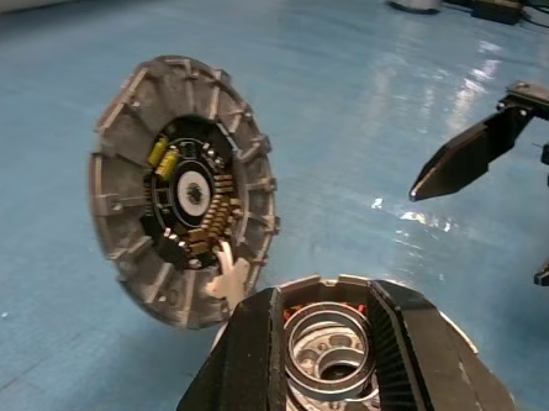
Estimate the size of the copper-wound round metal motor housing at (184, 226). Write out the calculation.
Actual span ~ 8.9 cm
Endpoints: (172, 55), (192, 327)
Span in the image = sqrt((192 - 172)**2 + (327 - 55)**2) = 273 px
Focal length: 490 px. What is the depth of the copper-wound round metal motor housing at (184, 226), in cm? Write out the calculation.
Distance = focal length * actual span / span in the image = 490 * 8.9 / 273 = 16.0 cm
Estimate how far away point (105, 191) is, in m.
0.137
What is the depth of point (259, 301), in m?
0.092
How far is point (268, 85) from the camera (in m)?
0.494
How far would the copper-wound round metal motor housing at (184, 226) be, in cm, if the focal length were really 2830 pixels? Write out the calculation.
Distance = focal length * actual span / span in the image = 2830 * 8.9 / 273 = 92.3 cm
